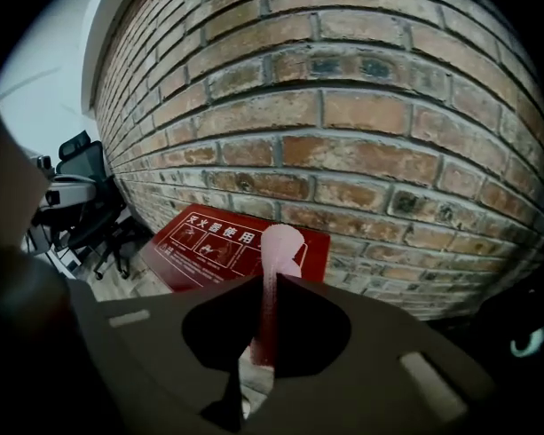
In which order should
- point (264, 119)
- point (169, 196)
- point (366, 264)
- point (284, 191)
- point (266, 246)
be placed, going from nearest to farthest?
point (266, 246) < point (264, 119) < point (284, 191) < point (366, 264) < point (169, 196)

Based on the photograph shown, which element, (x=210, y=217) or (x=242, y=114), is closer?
(x=242, y=114)

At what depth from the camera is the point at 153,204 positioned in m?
0.567

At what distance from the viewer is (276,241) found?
117 mm

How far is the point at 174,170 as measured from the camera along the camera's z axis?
12.88 inches

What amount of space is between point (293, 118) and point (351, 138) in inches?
3.28

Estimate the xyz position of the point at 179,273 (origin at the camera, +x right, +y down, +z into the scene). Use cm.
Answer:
(-15.2, 9.5, 18.8)

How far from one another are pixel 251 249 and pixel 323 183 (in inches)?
6.09

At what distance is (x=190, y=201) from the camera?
38.1cm

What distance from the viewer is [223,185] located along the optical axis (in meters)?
0.285

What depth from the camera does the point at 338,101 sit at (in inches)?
4.83

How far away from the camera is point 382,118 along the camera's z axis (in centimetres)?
11.2

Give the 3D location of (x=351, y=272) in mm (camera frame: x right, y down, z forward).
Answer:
(194, 137, 289)

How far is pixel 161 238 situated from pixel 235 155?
0.805ft

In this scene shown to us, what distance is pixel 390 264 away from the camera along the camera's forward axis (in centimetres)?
23.0

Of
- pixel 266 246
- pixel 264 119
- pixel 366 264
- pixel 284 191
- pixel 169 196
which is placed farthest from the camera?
pixel 169 196

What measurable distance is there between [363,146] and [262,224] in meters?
0.207

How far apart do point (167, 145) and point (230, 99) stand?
0.246m

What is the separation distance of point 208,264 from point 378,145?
0.301m

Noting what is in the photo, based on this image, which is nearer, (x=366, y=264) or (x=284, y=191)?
(x=284, y=191)

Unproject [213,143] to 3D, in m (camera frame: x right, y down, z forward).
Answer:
(-0.115, -0.144, 0.229)

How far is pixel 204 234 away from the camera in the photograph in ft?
0.813

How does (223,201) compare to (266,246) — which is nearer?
(266,246)
